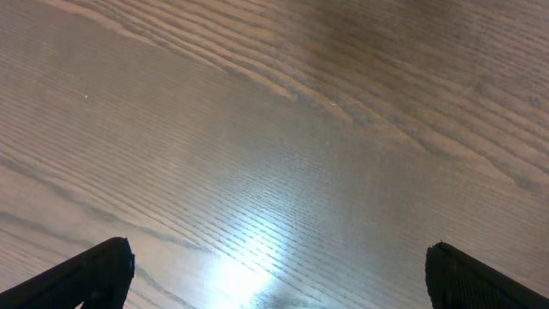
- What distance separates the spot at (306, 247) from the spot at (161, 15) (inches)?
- Approximately 11.2 inches
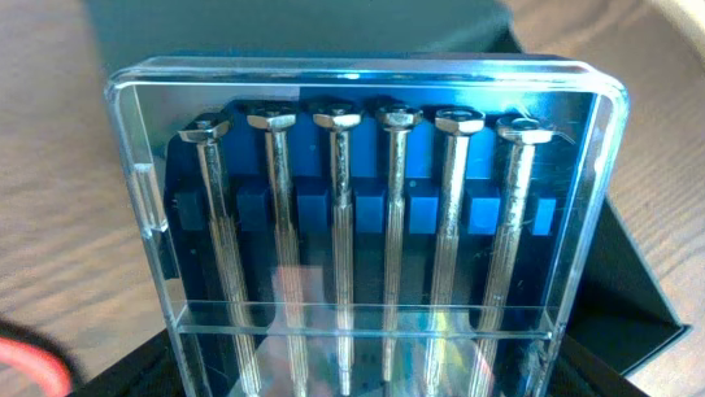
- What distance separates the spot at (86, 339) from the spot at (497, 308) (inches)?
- Approximately 10.0 inches
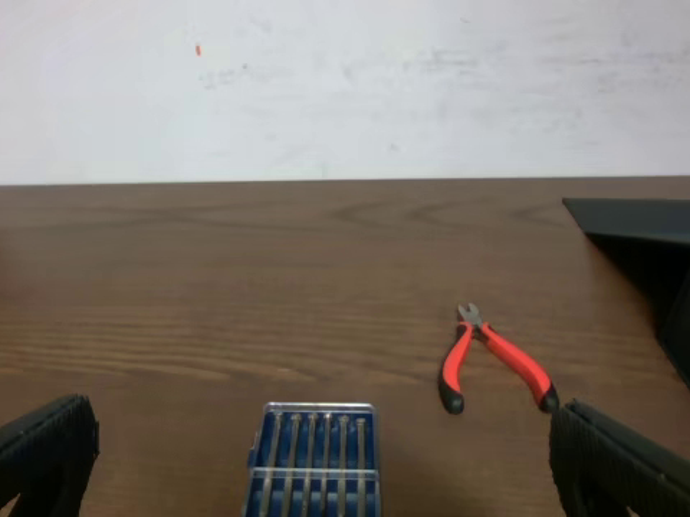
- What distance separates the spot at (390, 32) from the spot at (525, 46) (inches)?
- Approximately 5.9 inches
